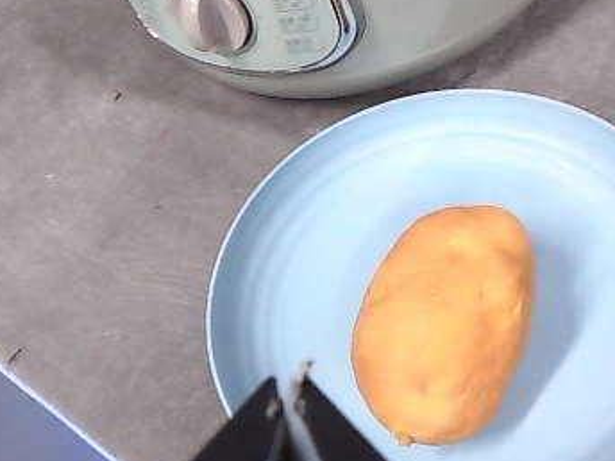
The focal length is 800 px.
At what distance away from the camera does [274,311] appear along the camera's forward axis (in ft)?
1.17

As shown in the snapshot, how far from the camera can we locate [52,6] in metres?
0.52

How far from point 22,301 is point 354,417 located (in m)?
0.18

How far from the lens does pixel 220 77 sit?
16.25 inches

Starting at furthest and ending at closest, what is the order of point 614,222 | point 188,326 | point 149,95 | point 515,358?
point 149,95 > point 188,326 > point 614,222 > point 515,358

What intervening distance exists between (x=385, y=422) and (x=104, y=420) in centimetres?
13.9

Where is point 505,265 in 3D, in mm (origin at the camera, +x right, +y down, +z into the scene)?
(70, 12, 288)

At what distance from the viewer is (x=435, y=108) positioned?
0.38m

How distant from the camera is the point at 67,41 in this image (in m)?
0.50

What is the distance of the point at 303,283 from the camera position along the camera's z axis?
1.186 feet

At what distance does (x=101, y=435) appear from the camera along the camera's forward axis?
0.35 m

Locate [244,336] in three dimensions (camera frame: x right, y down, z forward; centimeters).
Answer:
(-2.8, 4.6, 34.8)

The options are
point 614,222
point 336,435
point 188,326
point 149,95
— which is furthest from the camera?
point 149,95

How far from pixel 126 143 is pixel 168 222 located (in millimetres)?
63

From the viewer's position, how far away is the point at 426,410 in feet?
0.91

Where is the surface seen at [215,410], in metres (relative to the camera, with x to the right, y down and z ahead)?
(-0.040, 0.078, 0.347)

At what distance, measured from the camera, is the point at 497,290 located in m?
0.28

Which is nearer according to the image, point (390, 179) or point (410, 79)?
point (390, 179)

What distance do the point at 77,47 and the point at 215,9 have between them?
0.18 m

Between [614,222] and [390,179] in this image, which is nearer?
[614,222]

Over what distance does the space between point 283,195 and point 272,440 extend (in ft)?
0.89

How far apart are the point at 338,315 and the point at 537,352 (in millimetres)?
83

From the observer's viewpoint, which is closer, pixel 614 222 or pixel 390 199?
pixel 614 222
